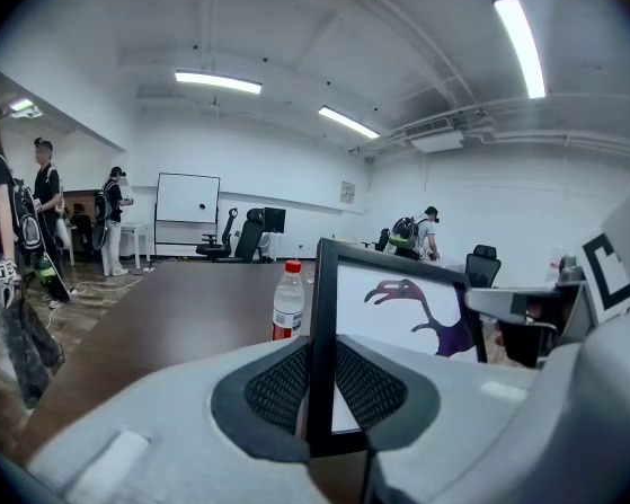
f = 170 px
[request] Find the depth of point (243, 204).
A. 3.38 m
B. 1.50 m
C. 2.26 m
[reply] A
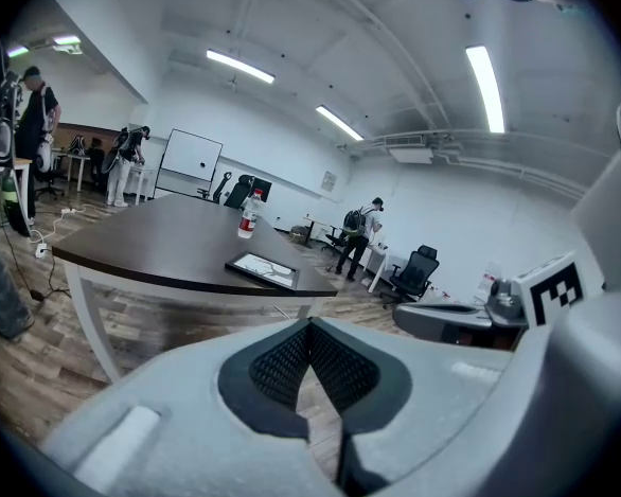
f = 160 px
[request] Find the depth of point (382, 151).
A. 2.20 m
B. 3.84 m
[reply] B
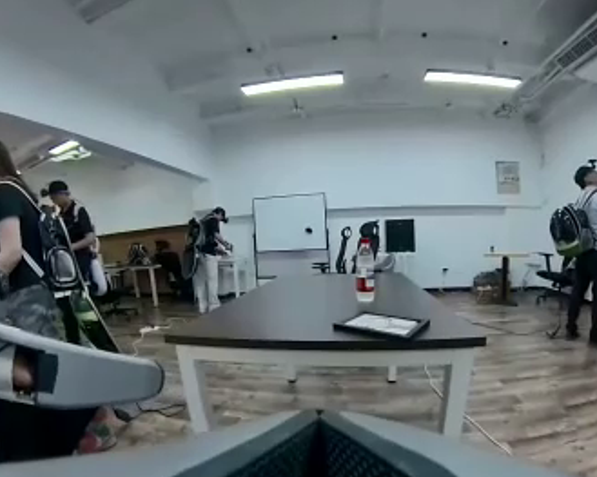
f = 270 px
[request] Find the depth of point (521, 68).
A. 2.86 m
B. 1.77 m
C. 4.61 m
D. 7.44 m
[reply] A
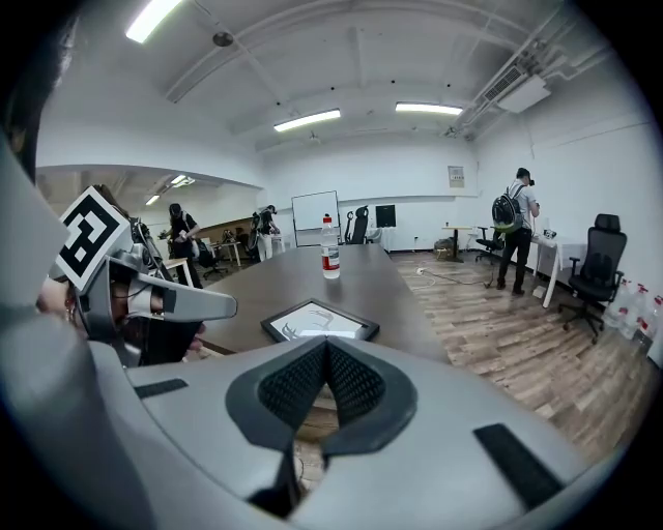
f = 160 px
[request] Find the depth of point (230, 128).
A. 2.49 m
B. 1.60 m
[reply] A
